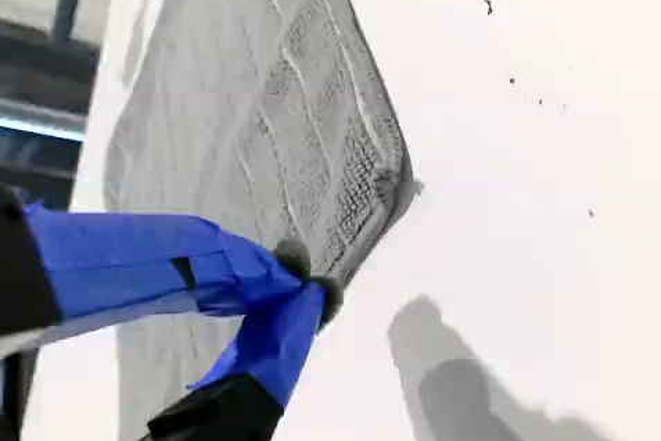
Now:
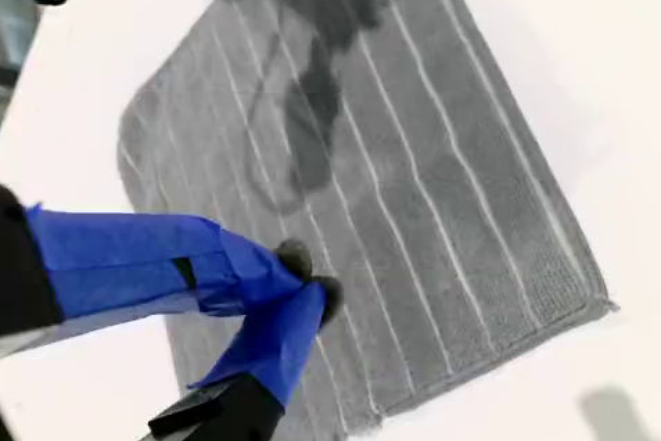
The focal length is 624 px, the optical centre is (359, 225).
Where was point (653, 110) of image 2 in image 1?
out of view
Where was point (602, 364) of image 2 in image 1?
[410, 272]
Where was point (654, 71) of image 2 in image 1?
out of view
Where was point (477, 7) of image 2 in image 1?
out of view
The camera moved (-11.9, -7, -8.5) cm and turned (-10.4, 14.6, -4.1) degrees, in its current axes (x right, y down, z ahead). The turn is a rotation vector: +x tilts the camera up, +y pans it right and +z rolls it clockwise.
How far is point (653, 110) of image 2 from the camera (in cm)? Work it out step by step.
Same point in image 1: out of view, so can't triangulate
Depth ≈ 23.3 cm
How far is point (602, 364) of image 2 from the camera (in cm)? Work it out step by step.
Same point in image 1: (410, 272)
Lens distortion: small
With the camera's turn undone = (410, 272) rotated by (10.4, -14.6, 4.1) degrees = (250, 156)
Disparity in x = 250 - 602 = -352 px
Pixels from centre = 250 - 359 = -109 px
Depth = (focal length · move right - pixels from centre · move ahead) / disparity = (624 · (-11.9) - (-109) · (-8.5)) / (-352) = (-7425.6 - 926.5) / (-352) = -8352.1 / (-352) = 23.7 cm
